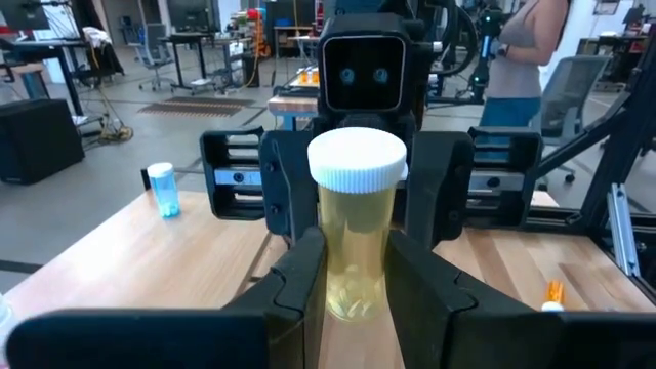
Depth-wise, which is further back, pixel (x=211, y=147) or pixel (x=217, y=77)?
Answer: pixel (x=217, y=77)
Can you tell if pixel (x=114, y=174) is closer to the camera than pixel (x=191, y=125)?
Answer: yep
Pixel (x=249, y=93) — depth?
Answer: around 5.19 meters
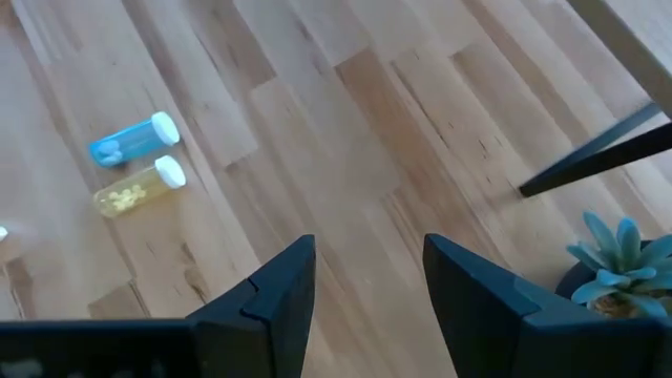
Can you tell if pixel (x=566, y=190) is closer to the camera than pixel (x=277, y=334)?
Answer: nope
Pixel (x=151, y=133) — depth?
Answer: around 0.27 meters
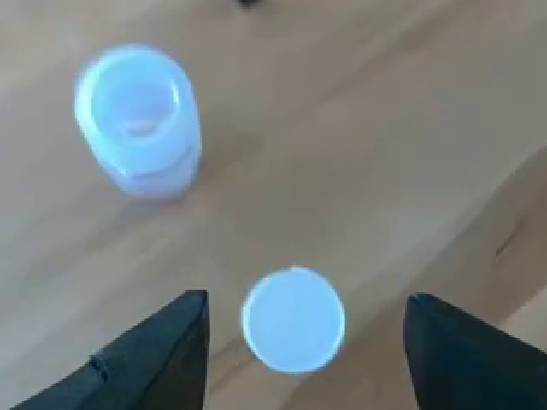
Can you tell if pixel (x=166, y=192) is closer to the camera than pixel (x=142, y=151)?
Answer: nope
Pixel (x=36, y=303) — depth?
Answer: around 0.19 meters
